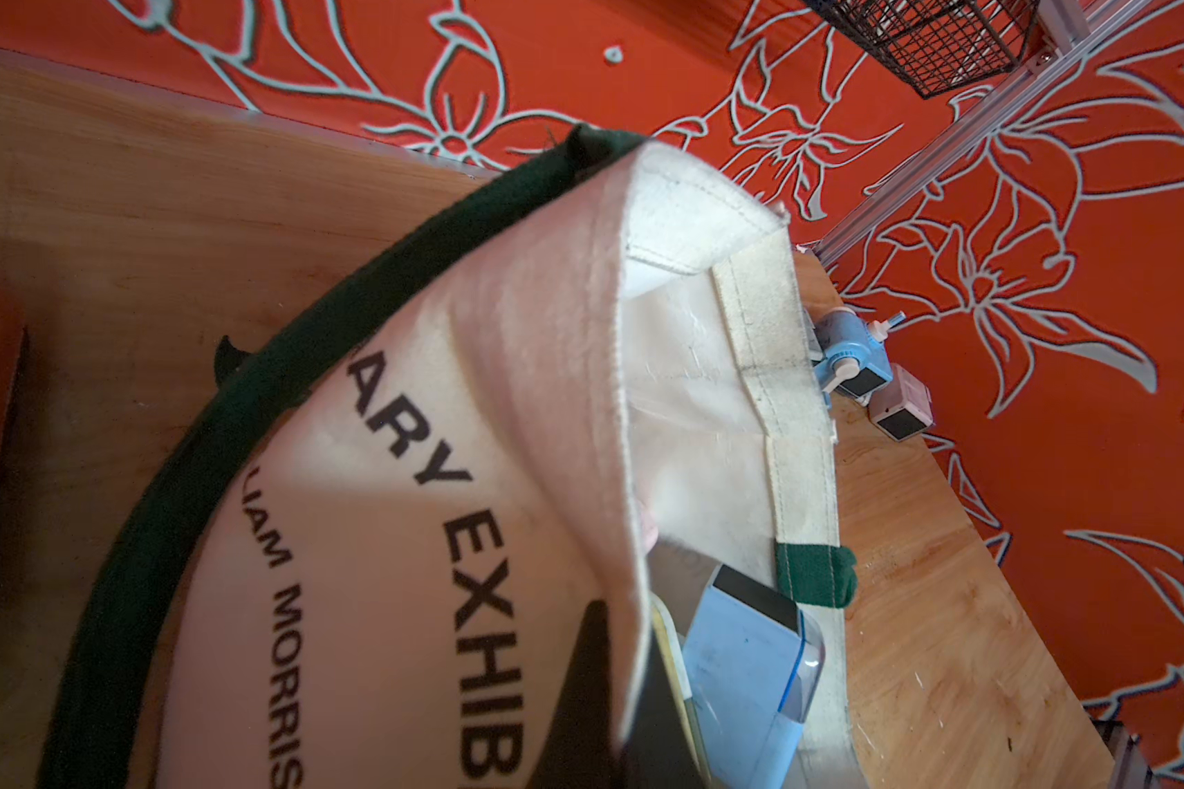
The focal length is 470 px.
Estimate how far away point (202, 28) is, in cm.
31.8
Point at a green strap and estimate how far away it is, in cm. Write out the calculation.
Pixel: (815, 568)
Endpoints: (777, 574), (856, 577)
Size in pixels = √((856 − 777)² + (577 − 574)²) = 79 px
Real size ≈ 4.2 cm
Depth = focal length × real size / size in pixels = 470 × 4.2 / 79 = 25.0 cm
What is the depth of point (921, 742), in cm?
38.8
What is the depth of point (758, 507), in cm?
24.5
